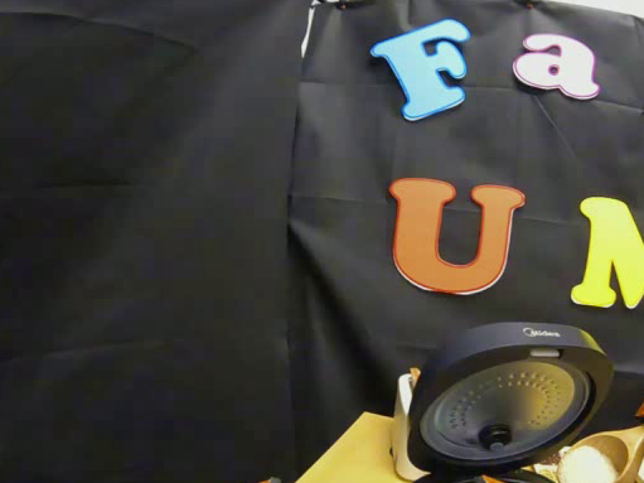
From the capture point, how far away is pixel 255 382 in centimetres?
88.1

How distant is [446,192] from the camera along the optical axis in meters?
0.885

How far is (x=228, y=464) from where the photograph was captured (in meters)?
0.796

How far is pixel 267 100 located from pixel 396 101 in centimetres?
30.9

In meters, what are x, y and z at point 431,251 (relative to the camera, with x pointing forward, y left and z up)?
(0.887, -0.246, -0.023)

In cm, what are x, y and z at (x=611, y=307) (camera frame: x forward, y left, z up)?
(73.1, -65.3, -14.3)

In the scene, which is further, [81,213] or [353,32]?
[353,32]

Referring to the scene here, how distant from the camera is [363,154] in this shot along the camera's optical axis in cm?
96.0

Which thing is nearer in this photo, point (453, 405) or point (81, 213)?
point (453, 405)

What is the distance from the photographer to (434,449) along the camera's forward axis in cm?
37.1

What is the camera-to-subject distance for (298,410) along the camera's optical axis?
0.972 meters

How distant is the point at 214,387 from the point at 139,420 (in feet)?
0.641

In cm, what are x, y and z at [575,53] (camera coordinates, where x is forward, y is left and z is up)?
(76.9, -58.4, 58.3)

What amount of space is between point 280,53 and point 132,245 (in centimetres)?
63.9

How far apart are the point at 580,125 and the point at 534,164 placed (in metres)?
0.169

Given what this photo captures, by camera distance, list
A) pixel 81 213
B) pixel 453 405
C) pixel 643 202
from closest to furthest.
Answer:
pixel 453 405 → pixel 81 213 → pixel 643 202

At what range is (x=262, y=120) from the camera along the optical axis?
2.993 feet

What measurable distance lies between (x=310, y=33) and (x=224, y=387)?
1077mm

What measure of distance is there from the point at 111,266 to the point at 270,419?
22.44 inches

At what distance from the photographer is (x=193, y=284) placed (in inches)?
30.92

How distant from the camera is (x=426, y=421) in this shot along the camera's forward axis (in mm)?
355

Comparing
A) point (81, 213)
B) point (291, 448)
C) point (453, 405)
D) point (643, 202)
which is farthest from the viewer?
point (291, 448)

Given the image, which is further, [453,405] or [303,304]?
[303,304]
